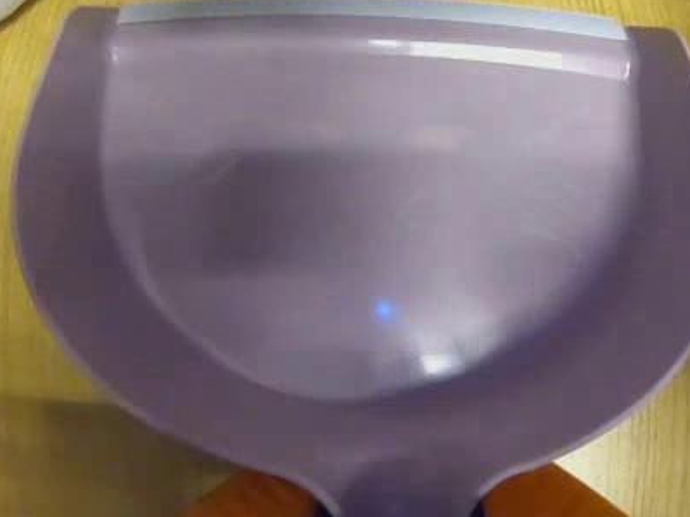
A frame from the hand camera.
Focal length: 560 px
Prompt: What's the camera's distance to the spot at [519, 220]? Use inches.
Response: ~6 inches.

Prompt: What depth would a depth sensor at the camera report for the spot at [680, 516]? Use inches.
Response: ~6 inches.

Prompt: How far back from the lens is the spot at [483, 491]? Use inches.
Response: ~4 inches.

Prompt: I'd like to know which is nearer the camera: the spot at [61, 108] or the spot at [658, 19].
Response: The spot at [61, 108].

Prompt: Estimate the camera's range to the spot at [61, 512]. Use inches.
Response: ~6 inches.

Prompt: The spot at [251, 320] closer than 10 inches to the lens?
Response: Yes.

